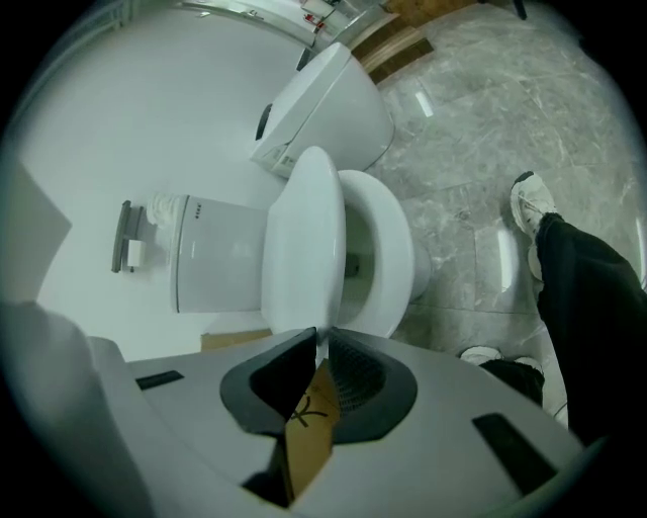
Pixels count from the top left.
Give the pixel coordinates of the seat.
(393, 249)
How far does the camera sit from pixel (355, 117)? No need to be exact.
~45 centimeters
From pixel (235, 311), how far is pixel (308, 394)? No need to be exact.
~33 centimeters
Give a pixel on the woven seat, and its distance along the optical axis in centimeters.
Not visible
